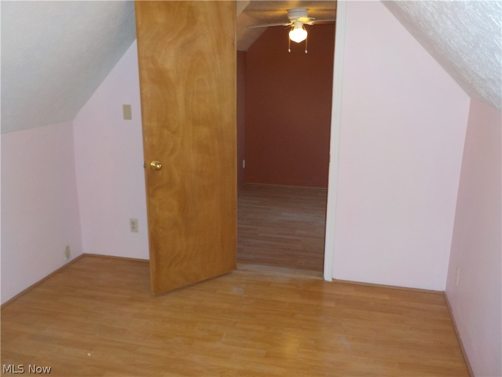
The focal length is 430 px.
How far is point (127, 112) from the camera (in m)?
3.343
